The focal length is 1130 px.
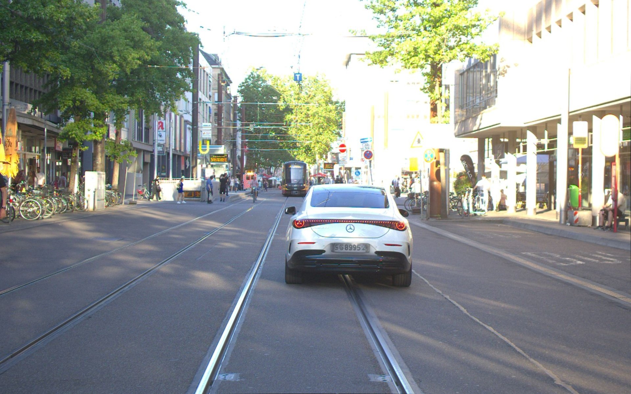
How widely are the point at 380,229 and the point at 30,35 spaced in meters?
17.9

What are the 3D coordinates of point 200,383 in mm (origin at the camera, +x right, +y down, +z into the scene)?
(-837, 1404, 8335)

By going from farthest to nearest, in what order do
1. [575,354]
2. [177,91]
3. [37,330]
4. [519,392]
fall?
[177,91]
[37,330]
[575,354]
[519,392]

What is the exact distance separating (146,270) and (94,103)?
28.8 metres

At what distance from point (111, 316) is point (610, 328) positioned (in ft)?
18.1

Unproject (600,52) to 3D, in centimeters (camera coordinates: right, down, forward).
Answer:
(954, -463, 3733)

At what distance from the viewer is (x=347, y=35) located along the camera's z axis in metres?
48.8

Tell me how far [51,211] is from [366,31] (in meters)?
15.6

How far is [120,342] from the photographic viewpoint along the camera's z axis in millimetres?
10419

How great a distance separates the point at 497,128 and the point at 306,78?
1069 centimetres

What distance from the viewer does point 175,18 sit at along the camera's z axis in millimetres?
55805

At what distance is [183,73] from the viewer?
179ft

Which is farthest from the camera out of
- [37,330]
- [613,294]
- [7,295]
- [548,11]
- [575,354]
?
[548,11]

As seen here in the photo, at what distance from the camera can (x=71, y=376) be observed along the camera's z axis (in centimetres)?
864

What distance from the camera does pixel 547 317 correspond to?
13133mm

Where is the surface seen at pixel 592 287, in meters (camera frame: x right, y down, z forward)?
(4.41, 1.49, 17.79)

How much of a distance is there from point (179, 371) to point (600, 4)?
3123cm

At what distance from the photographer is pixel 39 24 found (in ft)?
100.0

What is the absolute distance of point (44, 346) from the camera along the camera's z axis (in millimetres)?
10050

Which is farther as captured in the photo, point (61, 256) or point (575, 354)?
point (61, 256)

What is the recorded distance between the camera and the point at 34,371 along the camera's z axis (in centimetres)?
884

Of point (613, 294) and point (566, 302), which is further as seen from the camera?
point (613, 294)
